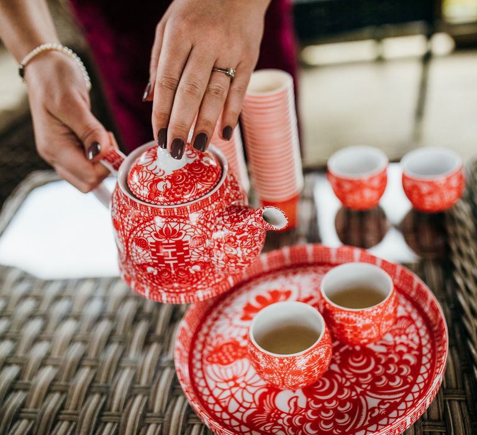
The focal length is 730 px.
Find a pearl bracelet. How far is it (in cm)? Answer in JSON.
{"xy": [58, 49], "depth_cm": 71.7}
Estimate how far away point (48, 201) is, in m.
0.887
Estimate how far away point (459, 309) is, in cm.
65.0
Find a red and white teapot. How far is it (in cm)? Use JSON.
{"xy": [183, 224], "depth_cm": 56.8}
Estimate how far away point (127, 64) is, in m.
0.946
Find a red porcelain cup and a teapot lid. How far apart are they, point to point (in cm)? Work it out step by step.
Red porcelain cup: pixel (289, 362), depth ≈ 55.0 cm
Teapot lid: pixel (173, 176), depth ≈ 57.3 cm
Gap in the image plane ≈ 16.7 cm
Depth gap = 57.3 − 55.0 = 2.3 cm
Distance = √(gap in the image plane² + depth gap²) = √(16.7² + 2.3²) = 16.9 cm
